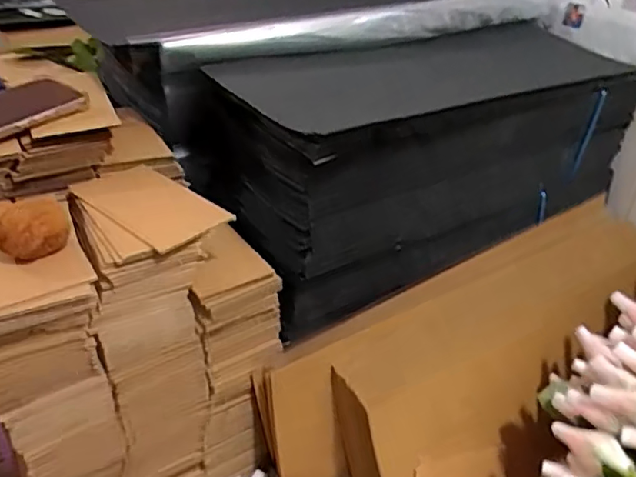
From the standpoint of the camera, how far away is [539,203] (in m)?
0.757

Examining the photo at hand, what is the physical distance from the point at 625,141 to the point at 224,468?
2.387 feet

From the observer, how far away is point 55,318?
0.446 meters

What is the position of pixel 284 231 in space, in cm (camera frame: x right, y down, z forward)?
(-3.3, -0.8, 57.5)

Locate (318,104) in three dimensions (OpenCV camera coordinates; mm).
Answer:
(1, -163, 678)

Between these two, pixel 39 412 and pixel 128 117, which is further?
pixel 128 117

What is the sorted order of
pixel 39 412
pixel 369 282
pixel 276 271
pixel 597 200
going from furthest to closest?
1. pixel 597 200
2. pixel 369 282
3. pixel 276 271
4. pixel 39 412

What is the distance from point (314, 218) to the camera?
53.7 cm

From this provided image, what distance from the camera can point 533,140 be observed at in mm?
676

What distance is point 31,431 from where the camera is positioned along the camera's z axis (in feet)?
1.577

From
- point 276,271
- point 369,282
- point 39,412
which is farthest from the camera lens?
point 369,282

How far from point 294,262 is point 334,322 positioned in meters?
0.106

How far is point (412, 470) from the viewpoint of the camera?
605 millimetres

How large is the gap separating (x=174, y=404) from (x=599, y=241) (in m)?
0.627

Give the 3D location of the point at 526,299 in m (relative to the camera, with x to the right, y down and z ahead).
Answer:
(0.282, 0.083, 0.736)

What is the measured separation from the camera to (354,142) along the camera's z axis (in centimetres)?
48.9

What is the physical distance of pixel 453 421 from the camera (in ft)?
2.119

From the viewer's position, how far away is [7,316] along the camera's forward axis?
424mm

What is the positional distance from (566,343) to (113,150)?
609 mm

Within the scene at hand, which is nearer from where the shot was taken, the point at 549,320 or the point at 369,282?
the point at 369,282

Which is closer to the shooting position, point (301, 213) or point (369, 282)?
point (301, 213)

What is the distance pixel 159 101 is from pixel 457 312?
44.0 cm

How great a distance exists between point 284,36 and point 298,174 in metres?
0.232
